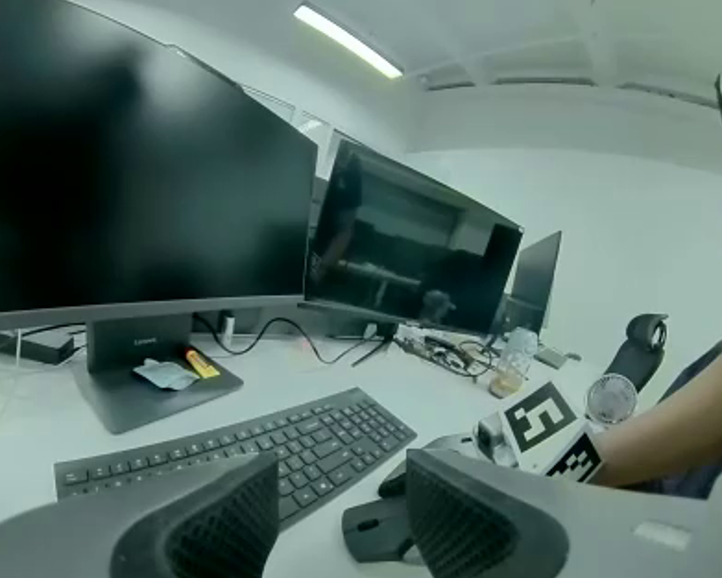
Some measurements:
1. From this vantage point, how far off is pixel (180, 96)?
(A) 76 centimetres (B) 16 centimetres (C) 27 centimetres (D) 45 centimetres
(C)
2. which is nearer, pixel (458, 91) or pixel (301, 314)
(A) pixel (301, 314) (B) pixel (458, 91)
(A)
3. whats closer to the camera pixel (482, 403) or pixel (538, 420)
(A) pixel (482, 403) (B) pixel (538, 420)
(B)
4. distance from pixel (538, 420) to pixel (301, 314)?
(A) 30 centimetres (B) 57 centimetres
(B)
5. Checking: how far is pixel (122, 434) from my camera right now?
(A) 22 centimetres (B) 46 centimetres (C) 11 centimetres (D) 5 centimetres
(A)
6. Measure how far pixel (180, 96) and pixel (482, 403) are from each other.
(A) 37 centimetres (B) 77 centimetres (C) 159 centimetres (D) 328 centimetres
(B)
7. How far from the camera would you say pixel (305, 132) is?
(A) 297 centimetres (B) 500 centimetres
(A)
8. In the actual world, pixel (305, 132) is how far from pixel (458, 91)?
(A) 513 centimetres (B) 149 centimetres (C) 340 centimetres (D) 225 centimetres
(D)
